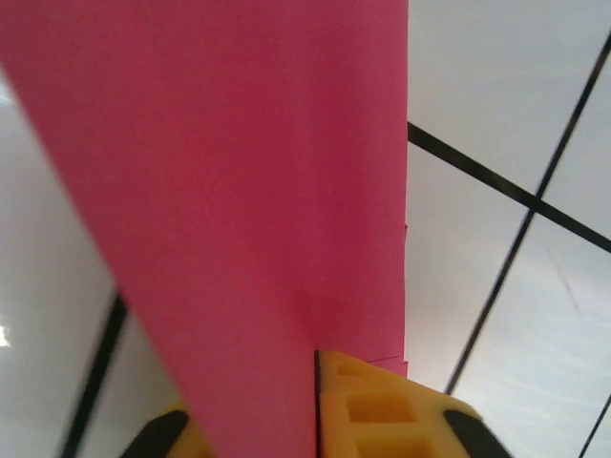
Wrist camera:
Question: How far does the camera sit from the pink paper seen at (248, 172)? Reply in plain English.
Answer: Roughly 7.9 cm.

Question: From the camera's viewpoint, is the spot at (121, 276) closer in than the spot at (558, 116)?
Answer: yes

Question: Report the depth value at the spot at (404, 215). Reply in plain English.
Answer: Maybe 9.6 cm.

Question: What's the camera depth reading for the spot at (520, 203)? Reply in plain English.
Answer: 11.2 cm from the camera.

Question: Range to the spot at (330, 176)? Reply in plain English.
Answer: Close to 8.6 cm.

